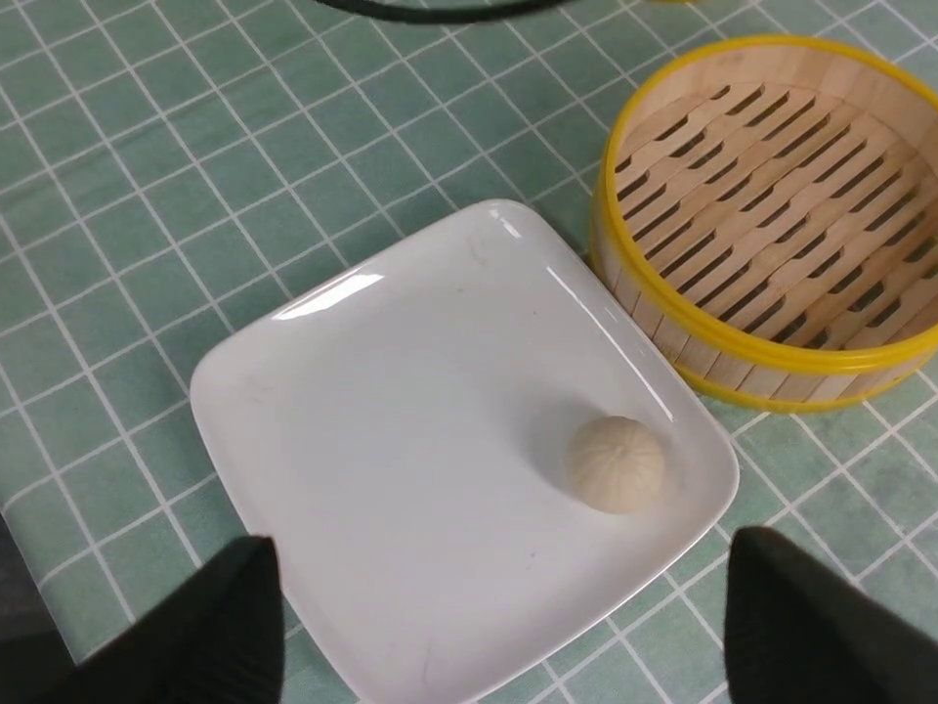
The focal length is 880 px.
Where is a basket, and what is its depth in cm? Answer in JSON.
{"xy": [796, 211], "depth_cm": 55.0}
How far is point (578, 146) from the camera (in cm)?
60.9
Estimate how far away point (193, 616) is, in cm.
9.2
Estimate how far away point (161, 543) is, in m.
0.484
